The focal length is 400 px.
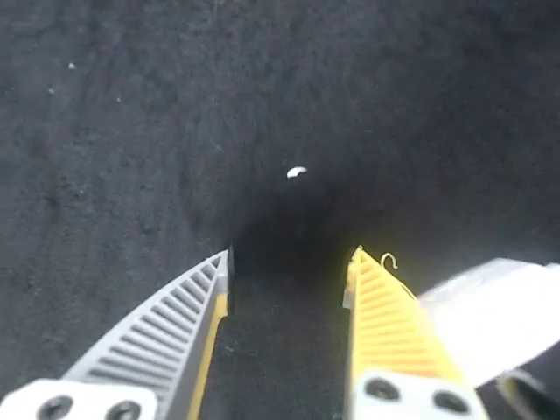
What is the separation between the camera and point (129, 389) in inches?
2.83

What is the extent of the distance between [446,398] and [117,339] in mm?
68

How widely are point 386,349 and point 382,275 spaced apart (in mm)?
29

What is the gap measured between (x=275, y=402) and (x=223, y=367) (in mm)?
26

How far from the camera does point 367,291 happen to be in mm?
105

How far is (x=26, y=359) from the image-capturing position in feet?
0.499

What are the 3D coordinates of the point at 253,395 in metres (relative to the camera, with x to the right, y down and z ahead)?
(-0.006, 0.075, 0.157)

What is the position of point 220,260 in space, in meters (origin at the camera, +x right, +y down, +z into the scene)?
(-0.015, 0.017, 0.118)

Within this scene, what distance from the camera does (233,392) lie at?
0.156 m

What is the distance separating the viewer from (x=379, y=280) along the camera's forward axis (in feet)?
0.360

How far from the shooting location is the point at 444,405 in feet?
0.237

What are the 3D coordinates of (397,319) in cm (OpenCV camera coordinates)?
(3.0, 2.7, 9.5)

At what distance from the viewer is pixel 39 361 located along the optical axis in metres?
0.152

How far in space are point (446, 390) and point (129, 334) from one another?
0.217ft

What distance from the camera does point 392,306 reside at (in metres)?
0.099

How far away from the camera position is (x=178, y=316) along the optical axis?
0.096 meters

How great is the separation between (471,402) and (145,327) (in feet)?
0.223
